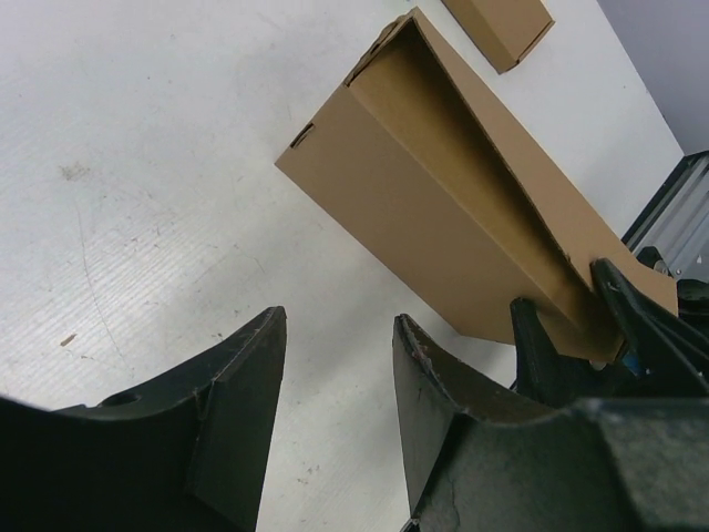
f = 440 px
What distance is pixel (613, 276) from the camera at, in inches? 10.0 in
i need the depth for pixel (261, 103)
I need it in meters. 0.392 m
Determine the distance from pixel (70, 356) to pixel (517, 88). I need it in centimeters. 52.7 cm
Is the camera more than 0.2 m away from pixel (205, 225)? yes
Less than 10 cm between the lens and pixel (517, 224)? no
